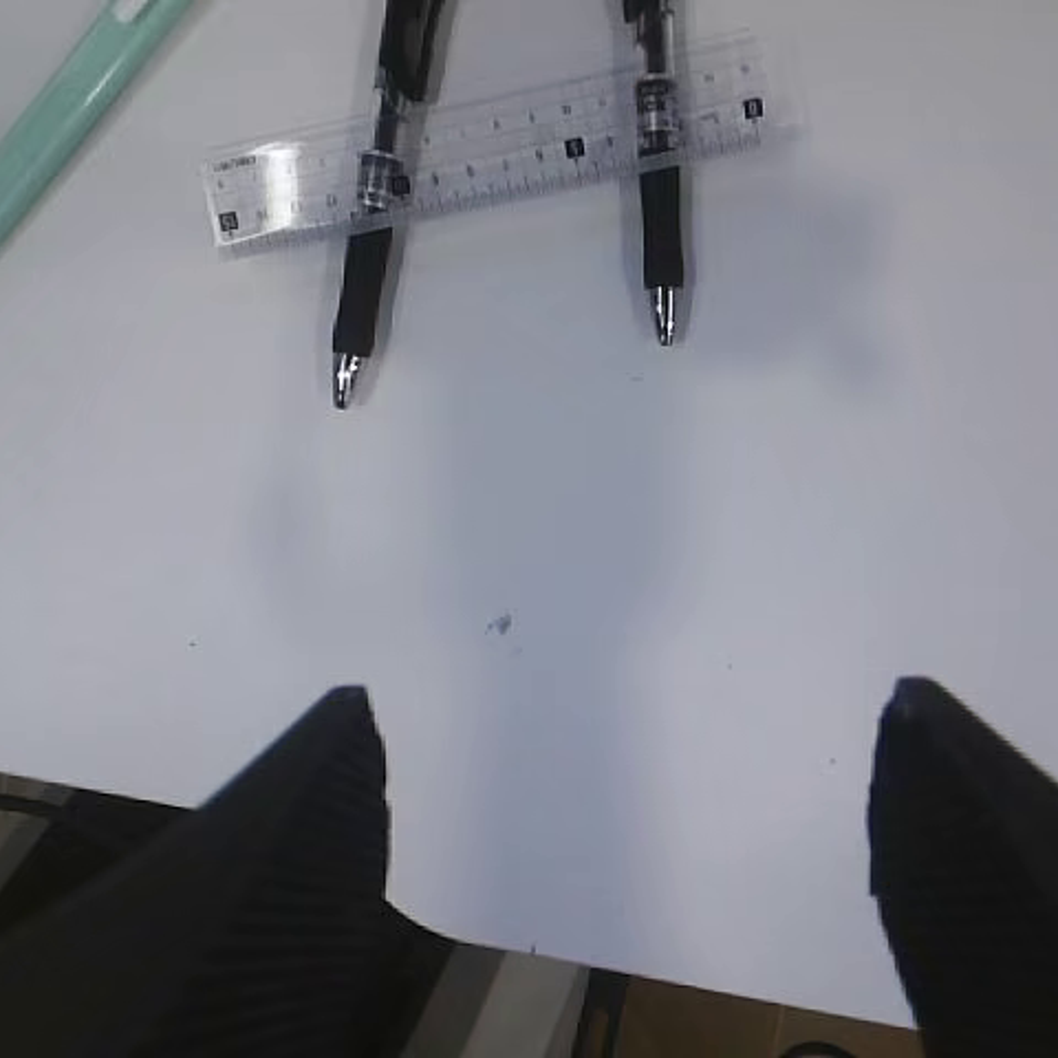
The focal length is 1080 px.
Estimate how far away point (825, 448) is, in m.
0.311
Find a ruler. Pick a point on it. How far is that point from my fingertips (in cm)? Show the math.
Where the fingertips would meet: at (620, 714), depth ≈ 12.1 cm
Ruler: at (289, 188), depth ≈ 30.6 cm
Forward = object depth - fingertip depth = 30.6 - 12.1 = 18.5 cm
Right of the fingertips ≈ -9.5 cm
Down from the fingertips ≈ -11.0 cm
Straight-line distance = sqrt(forward^2 + right^2 + down^2) = sqrt(18.5^2 + (-9.5)^2 + (-11.0)^2) = 23.5 cm
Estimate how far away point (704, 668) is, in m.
0.318
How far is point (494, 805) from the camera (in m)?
0.326
